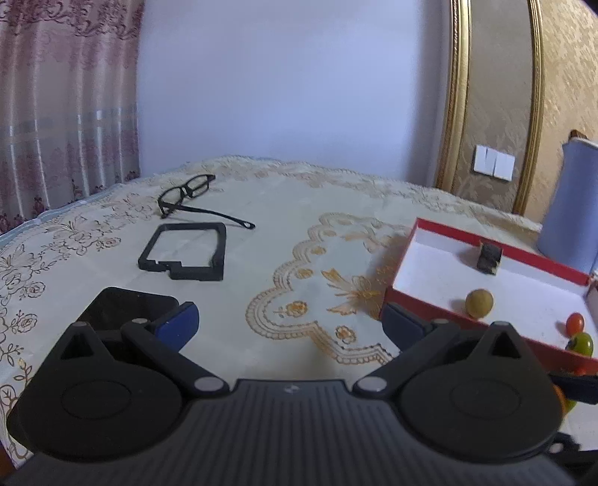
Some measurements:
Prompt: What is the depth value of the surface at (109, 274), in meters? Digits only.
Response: 0.239

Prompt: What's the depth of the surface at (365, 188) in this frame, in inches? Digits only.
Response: 22.4

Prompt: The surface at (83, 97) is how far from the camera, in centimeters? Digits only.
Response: 75.0

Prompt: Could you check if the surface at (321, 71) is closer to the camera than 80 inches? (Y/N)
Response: Y.

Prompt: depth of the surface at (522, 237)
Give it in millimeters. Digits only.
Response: 416

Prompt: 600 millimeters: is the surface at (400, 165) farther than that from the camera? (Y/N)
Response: Y.

